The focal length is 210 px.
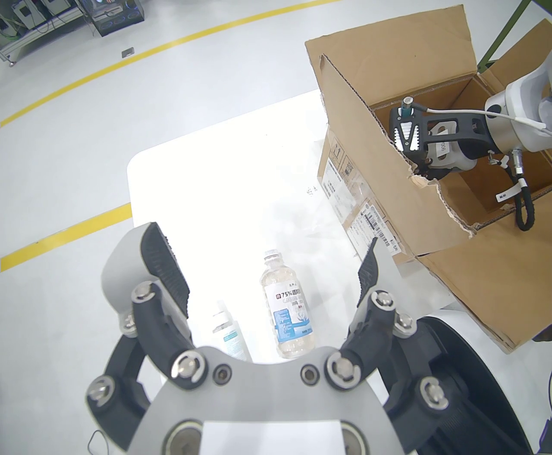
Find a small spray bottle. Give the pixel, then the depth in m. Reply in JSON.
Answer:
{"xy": [228, 332], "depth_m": 0.356}

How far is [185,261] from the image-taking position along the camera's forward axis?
43.5cm

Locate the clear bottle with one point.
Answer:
(286, 310)

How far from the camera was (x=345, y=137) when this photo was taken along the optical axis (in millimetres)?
265

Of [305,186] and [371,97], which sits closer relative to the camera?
[371,97]

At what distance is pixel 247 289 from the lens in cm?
40.8

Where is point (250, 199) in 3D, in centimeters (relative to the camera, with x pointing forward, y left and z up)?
(47.0, 4.0, 6.9)

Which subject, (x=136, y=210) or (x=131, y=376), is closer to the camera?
(x=131, y=376)

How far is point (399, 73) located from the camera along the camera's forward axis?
0.316 m

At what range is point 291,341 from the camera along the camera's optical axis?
31.7 centimetres

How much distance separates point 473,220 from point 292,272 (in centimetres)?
39.5

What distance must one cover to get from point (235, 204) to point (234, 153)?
144mm

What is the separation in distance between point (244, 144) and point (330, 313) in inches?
17.13

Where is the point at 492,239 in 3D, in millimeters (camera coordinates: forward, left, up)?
(232, -274, -11)

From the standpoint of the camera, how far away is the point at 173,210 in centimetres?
47.5

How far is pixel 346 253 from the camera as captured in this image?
1.362 ft

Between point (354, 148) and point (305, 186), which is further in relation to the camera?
point (305, 186)

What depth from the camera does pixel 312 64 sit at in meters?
0.298

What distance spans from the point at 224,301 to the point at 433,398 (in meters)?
0.381
